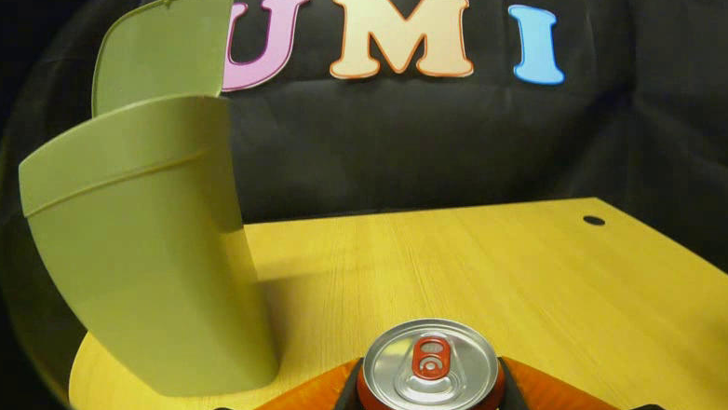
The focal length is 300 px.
How far into the scene is the pop can @ [431, 386], counting from the camera? (in m) Answer: 0.096 m
What's the distance to pixel [553, 156] from the camera position? (in m) Answer: 0.665 m
Depth of pixel [266, 397] from the viewer? (in m) Answer: 0.221 m
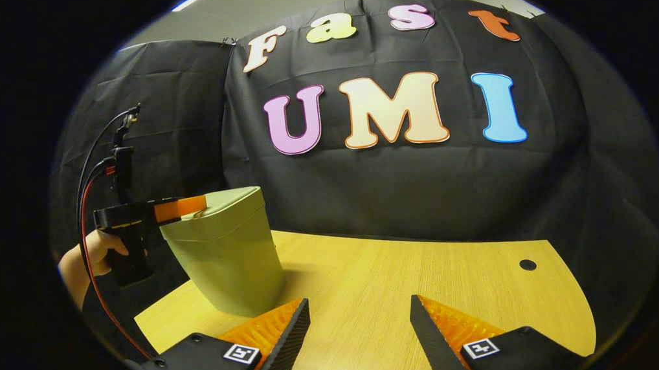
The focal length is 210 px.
How far into the scene is the wooden table @ [397, 281], counting from the camera? (in m) Answer: 0.403 m
What's the distance to pixel [410, 334] from the camera position? (in m) Answer: 0.244 m
Depth of pixel [533, 209] from the viewer? (in m) Answer: 0.465 m
